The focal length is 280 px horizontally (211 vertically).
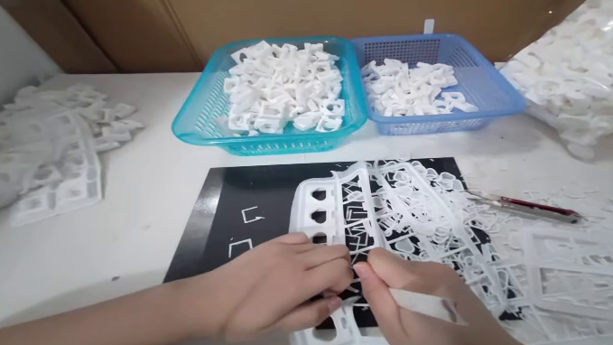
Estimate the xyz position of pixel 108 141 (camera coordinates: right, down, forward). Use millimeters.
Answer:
(-255, -56, 414)

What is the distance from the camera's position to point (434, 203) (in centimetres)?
27.6

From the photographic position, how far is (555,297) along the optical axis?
20.5cm

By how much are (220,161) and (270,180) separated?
0.272 feet

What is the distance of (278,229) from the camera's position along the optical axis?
0.300 meters

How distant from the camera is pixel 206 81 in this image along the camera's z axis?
38.3 cm

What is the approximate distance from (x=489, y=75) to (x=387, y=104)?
6.11 inches

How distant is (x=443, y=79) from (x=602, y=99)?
20.2 centimetres

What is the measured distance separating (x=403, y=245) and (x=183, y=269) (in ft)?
0.669

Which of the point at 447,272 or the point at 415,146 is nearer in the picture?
the point at 447,272

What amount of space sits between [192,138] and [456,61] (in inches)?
16.28

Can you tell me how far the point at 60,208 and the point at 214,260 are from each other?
0.663ft

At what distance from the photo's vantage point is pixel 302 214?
293 mm

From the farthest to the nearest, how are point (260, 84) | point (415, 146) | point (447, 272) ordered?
point (260, 84) > point (415, 146) > point (447, 272)

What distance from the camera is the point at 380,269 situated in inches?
7.36

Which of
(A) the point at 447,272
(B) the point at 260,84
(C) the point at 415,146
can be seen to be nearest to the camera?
(A) the point at 447,272

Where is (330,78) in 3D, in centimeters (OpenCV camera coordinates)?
(3.6, -18.3, 40.1)

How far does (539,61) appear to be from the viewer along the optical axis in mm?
287

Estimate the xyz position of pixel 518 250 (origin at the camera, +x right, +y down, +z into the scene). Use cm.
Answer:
(19.1, 9.5, 23.6)

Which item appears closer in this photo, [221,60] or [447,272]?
[447,272]

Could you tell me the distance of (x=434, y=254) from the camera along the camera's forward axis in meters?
0.250

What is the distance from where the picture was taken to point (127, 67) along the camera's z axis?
0.550m
